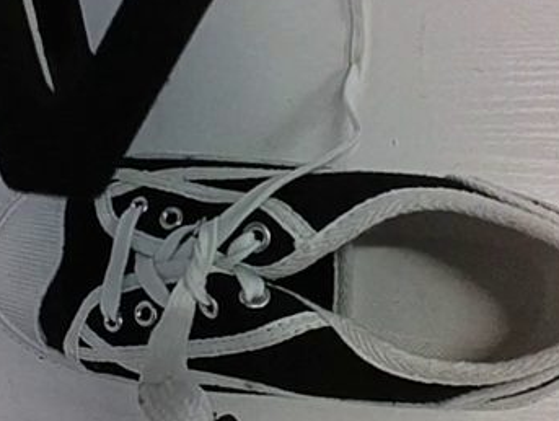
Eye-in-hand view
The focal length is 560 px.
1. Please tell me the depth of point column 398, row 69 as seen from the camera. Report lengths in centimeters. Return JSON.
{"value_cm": 23.8}
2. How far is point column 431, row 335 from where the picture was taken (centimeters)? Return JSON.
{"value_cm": 18.1}
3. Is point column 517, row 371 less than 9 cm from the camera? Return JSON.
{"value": false}
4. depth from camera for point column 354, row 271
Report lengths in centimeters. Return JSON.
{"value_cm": 18.8}
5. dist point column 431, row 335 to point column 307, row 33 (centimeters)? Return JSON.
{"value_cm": 14.8}
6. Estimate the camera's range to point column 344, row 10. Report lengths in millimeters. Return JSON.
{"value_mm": 250}
